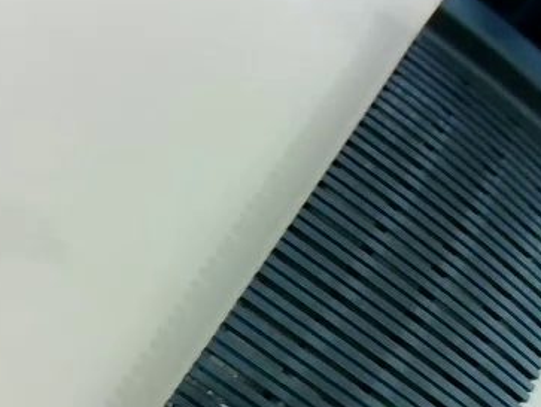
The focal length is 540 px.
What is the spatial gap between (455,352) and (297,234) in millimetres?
114

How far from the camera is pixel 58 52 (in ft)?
1.036

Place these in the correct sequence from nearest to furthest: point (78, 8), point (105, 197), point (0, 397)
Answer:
point (0, 397)
point (105, 197)
point (78, 8)

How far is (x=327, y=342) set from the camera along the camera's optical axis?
0.272 m

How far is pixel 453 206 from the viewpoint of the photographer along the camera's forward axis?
31.5 centimetres

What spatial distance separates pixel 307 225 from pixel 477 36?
0.179 m

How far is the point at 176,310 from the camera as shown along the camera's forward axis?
0.281 metres

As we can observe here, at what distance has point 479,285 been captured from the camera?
0.991 ft

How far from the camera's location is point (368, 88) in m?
0.352

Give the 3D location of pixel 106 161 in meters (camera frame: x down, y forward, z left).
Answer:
(-0.025, 0.299, 0.093)

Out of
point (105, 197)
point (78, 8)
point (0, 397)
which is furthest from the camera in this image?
point (78, 8)

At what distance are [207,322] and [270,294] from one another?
0.124 ft

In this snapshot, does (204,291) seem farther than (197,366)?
Yes

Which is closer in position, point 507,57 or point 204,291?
point 204,291

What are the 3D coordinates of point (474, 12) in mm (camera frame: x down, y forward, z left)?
(-133, 337, -140)

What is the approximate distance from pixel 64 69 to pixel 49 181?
0.248ft

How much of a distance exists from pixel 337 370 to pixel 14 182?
209 mm

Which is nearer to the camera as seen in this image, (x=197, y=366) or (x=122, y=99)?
(x=197, y=366)

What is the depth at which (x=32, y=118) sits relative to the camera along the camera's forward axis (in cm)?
29.9

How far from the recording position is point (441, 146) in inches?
12.79

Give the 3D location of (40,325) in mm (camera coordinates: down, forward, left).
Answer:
(63, 263, 122)

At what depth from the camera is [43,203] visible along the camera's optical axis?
28.4 centimetres

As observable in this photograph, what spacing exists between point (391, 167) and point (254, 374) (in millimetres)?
142
